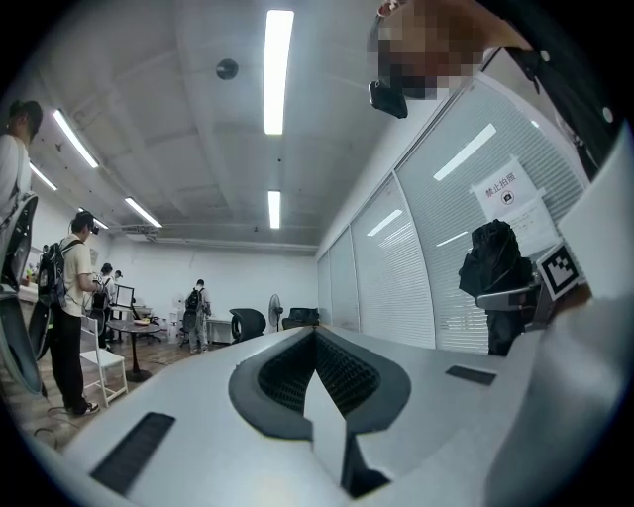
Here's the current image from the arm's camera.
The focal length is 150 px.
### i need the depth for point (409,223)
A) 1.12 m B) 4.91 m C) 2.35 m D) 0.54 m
A) 1.12 m

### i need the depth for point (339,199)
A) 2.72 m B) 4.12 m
A) 2.72 m

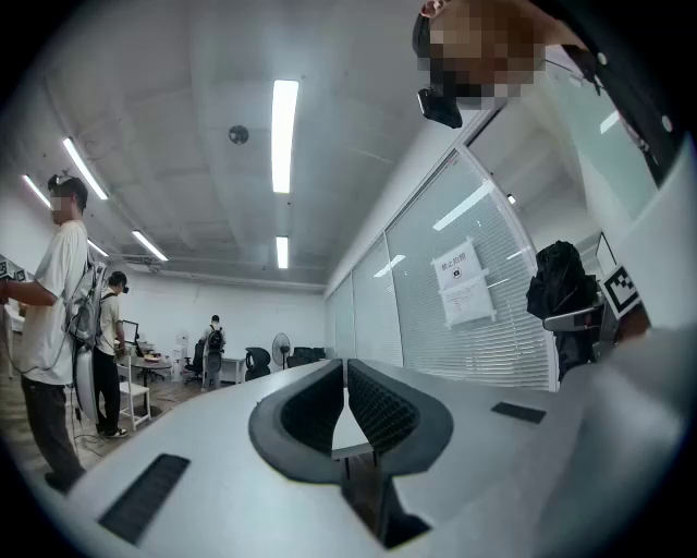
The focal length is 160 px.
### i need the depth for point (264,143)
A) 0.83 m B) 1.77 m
B) 1.77 m

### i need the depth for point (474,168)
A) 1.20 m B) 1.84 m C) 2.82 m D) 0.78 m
D) 0.78 m

